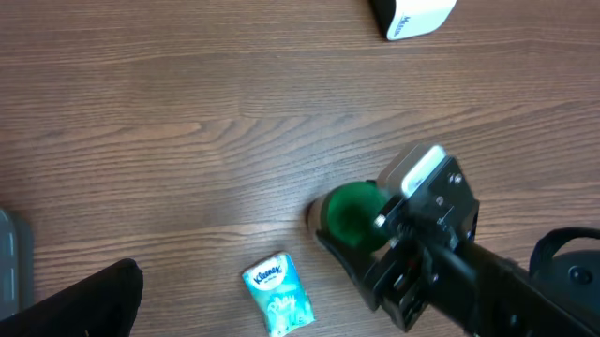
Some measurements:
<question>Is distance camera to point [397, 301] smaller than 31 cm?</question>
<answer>Yes</answer>
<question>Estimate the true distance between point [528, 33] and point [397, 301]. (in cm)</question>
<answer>48.1 cm</answer>
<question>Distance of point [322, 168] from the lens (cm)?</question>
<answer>36.7 cm</answer>
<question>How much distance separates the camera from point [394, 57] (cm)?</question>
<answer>41.3 cm</answer>
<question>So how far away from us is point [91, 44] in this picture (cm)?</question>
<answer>35.5 cm</answer>
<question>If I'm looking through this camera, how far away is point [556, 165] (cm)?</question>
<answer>41.8 cm</answer>
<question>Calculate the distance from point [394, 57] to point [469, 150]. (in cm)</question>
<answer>16.0 cm</answer>
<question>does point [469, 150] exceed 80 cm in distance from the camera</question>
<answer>No</answer>
